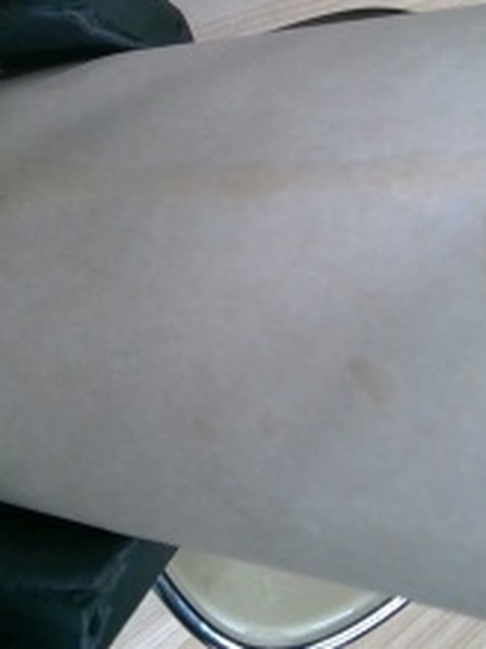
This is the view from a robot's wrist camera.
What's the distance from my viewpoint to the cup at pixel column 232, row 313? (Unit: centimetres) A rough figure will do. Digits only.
6
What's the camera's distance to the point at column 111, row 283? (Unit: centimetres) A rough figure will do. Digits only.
6
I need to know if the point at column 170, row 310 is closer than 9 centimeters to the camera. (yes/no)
yes
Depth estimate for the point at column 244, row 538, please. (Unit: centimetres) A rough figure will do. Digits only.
7
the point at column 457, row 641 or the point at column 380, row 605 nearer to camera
point at column 380, row 605
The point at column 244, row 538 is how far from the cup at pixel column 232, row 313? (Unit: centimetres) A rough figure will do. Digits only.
2
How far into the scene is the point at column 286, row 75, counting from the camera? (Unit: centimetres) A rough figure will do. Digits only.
6
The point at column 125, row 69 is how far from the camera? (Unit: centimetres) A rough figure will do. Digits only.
7
